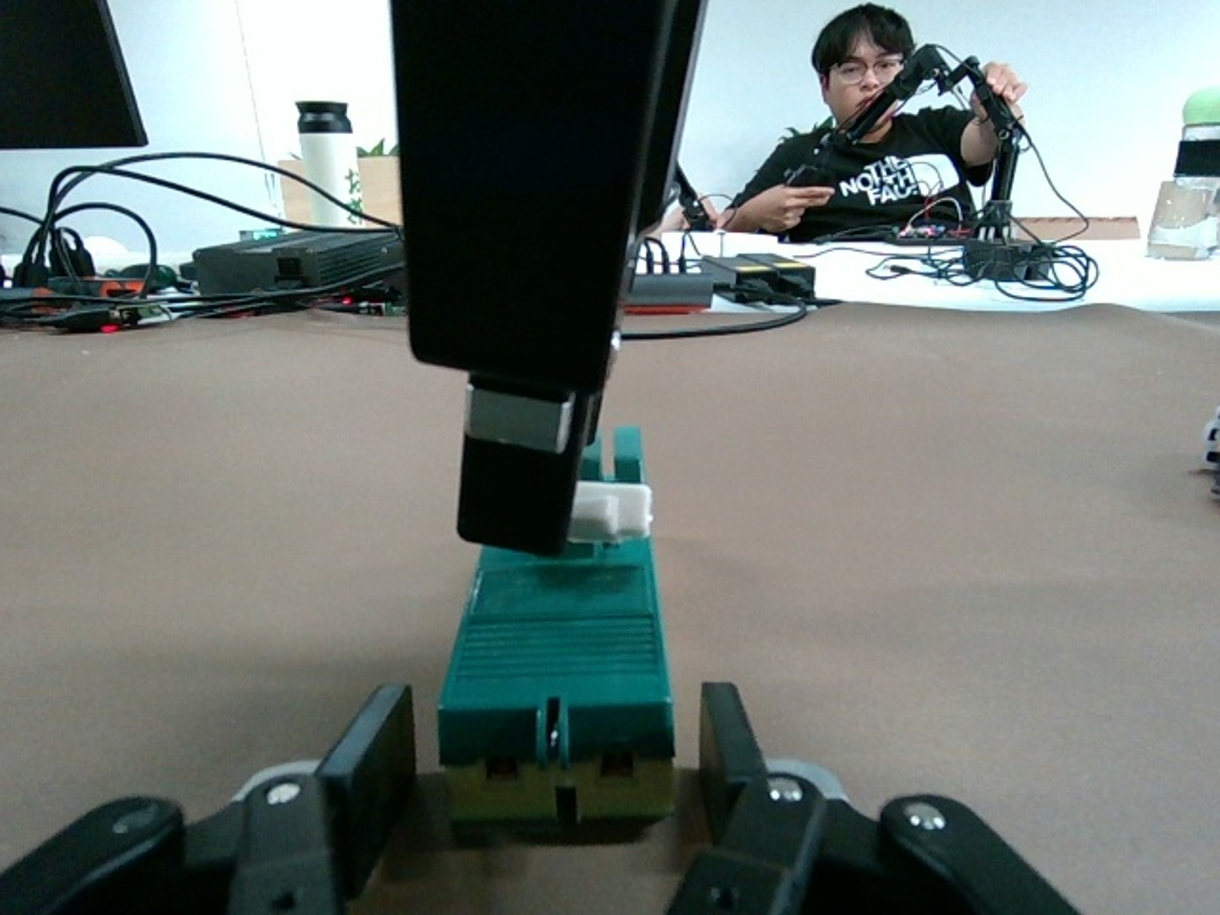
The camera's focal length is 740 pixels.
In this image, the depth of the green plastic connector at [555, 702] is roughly thirteen centimetres.
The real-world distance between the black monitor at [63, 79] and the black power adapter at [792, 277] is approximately seventy-three centimetres.
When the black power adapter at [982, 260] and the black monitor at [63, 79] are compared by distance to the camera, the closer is the black monitor.
